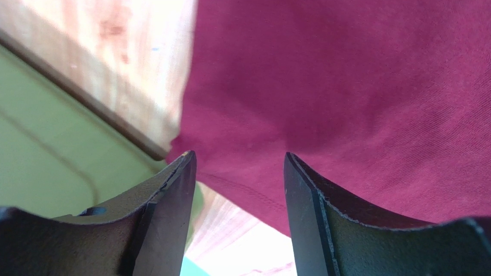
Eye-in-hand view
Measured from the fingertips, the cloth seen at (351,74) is 7 cm away.
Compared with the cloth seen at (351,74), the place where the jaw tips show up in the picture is lower.
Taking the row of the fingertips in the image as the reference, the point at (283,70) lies above it.
